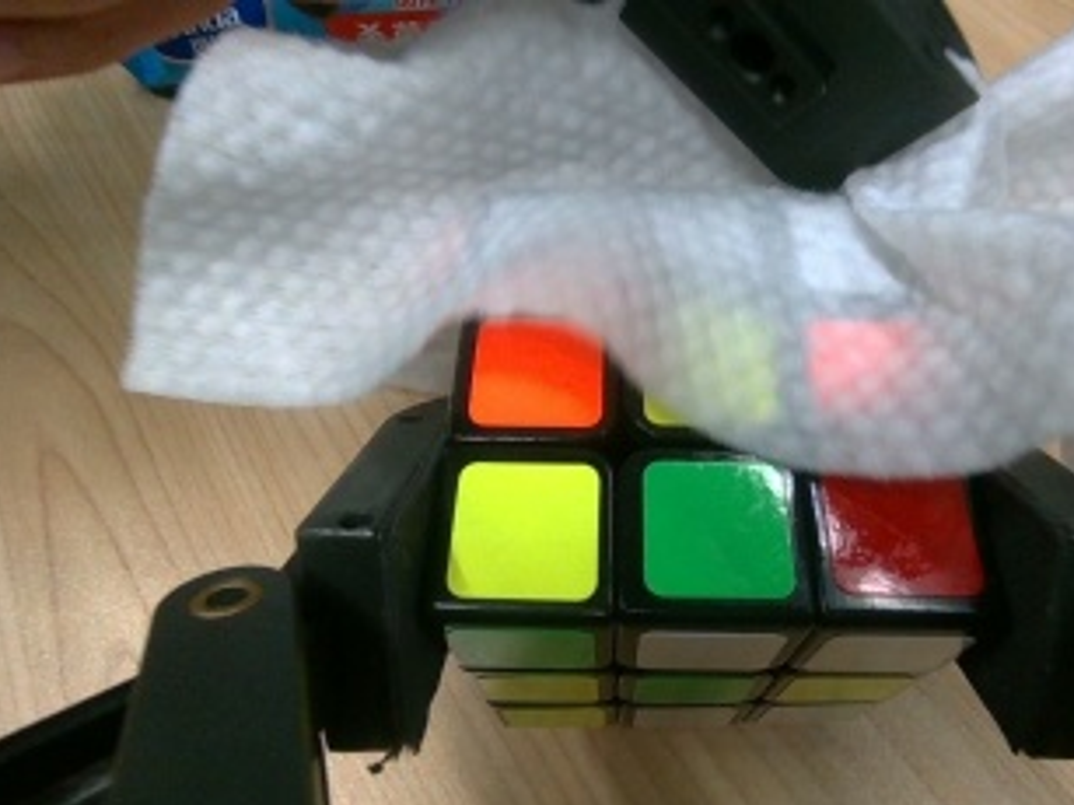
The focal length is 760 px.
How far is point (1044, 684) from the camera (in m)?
0.06
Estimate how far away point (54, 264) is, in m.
0.19
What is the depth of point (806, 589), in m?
0.07
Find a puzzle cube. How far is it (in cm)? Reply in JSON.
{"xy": [711, 533], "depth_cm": 6.8}
